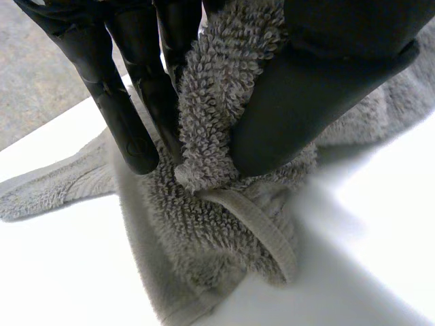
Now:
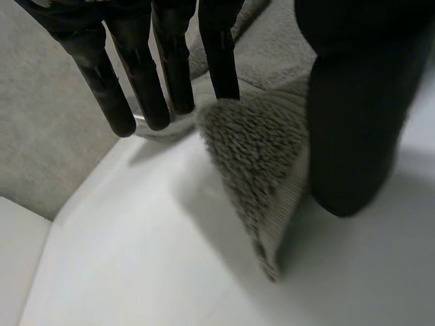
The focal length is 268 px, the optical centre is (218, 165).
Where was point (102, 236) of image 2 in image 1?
out of view
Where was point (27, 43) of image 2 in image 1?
out of view
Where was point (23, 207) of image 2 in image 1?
out of view
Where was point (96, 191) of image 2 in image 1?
[0, 172]
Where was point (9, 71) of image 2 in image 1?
out of view
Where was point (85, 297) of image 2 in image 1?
out of view
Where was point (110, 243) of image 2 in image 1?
out of view
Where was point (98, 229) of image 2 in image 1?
out of view
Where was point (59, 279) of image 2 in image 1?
out of view
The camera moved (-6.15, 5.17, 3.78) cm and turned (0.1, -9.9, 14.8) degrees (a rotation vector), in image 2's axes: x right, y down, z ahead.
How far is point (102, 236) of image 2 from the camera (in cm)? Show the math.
Match in image 1: out of view, so can't triangulate
Estimated depth ≈ 35.4 cm
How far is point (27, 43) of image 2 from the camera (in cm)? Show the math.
Match in image 1: out of view, so can't triangulate
Estimated depth ≈ 49.3 cm
